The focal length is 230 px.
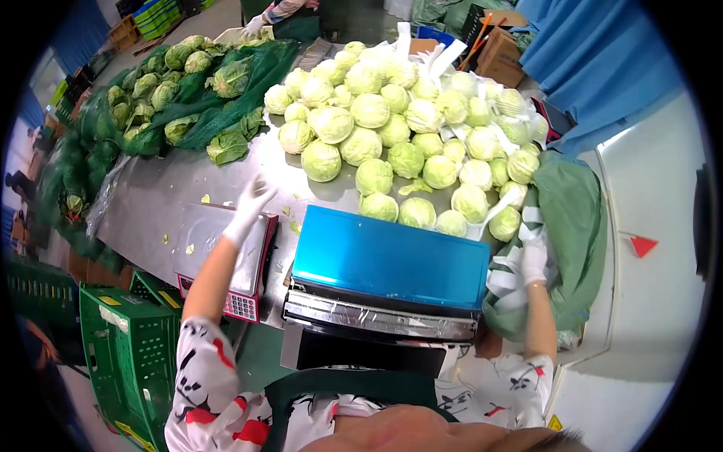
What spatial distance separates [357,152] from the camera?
0.672 meters

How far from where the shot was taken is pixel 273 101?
2.333 ft

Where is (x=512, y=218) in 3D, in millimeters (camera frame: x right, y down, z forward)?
(504, -18, 632)

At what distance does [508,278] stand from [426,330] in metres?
0.312

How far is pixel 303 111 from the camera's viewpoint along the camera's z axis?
724mm

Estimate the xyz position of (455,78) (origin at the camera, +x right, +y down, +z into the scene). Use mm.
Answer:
(373, -553, 696)

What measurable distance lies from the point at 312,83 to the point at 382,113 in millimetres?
236

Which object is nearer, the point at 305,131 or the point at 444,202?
the point at 305,131

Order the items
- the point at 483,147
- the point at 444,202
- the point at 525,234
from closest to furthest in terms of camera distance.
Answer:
the point at 525,234, the point at 483,147, the point at 444,202

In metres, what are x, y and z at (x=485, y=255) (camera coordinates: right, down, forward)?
(0.329, 0.079, 0.527)

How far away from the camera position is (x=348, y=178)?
75.5cm

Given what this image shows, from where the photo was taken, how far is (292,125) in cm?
67.5

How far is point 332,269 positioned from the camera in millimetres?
519

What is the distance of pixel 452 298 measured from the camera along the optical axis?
51.7 centimetres

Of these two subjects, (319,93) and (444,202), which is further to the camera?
(444,202)

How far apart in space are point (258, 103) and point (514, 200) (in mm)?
1038

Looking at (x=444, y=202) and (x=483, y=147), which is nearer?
(x=483, y=147)

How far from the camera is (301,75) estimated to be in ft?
2.175

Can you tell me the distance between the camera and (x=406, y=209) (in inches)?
25.22

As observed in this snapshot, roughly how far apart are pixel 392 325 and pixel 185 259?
60.4 cm

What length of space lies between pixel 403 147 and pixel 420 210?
21.3cm

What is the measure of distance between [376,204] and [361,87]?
0.370m

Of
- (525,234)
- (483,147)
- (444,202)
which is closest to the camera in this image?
(525,234)
